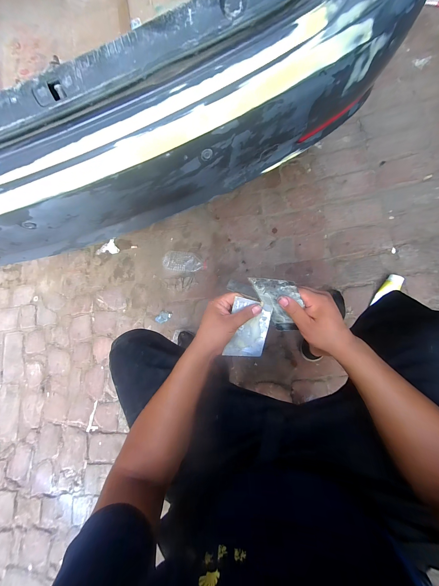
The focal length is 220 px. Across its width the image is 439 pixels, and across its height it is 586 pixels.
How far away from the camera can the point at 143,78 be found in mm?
366

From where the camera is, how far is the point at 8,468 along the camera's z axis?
3.139ft

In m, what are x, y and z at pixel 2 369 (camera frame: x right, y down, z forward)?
(-1.025, 0.359, 1.055)

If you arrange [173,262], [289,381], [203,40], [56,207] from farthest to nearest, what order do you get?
1. [173,262]
2. [289,381]
3. [56,207]
4. [203,40]

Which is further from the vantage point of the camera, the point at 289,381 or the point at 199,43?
the point at 289,381

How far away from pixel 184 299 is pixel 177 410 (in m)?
0.641

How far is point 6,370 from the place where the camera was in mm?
1051

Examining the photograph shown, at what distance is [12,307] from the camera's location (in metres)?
1.117

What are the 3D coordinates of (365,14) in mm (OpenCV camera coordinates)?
(242, -461, 370)

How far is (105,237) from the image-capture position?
0.639 m

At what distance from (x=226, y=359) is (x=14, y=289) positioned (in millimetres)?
1142

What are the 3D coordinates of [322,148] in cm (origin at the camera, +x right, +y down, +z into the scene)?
(46.4, -64.9, 100.6)

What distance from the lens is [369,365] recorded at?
0.343 m

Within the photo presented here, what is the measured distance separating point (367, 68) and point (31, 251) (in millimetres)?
909

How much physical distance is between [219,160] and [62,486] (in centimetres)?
134.2

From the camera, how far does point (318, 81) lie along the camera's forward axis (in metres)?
0.417

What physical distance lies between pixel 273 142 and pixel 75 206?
1.516ft

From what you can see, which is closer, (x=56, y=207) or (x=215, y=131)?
(x=215, y=131)

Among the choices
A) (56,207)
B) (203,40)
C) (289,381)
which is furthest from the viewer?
(289,381)

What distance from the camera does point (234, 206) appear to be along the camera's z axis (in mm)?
1029

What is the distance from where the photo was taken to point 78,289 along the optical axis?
1081mm

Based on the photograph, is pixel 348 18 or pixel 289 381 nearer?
pixel 348 18

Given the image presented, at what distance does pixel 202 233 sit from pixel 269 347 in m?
0.585
